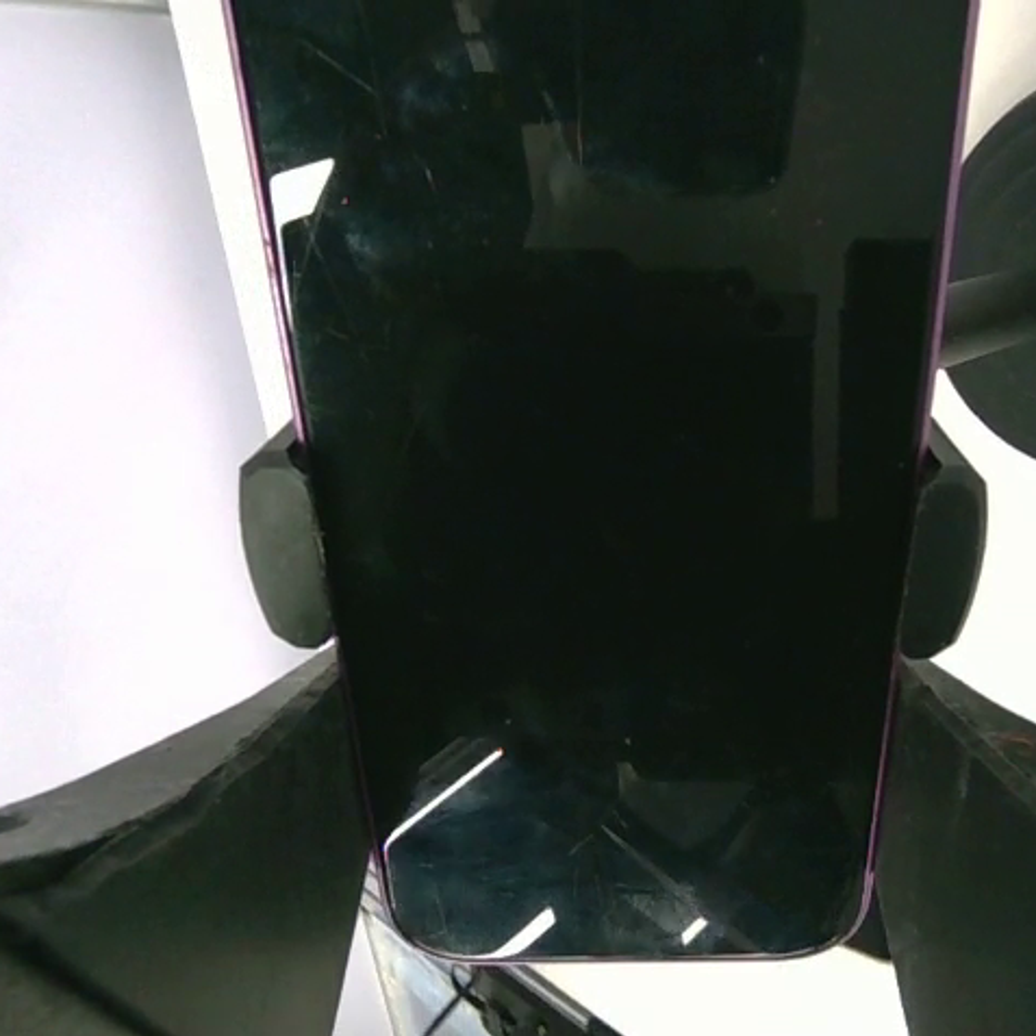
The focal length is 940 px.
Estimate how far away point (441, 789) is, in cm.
11.7
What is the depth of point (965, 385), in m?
0.293
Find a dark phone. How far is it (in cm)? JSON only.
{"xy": [609, 433], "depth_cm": 9.8}
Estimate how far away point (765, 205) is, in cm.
8.8
